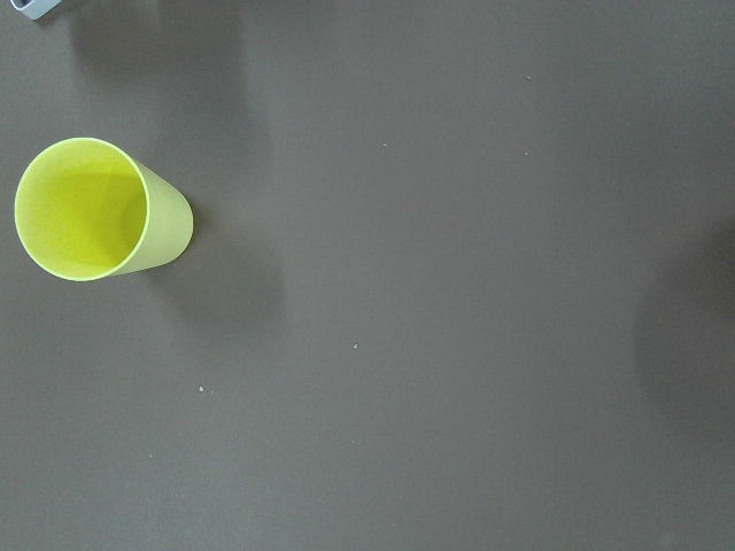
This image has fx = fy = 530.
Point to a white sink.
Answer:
not visible
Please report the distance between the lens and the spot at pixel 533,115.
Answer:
34.0 centimeters
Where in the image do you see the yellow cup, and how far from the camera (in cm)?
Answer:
97,210, 33.6 centimeters
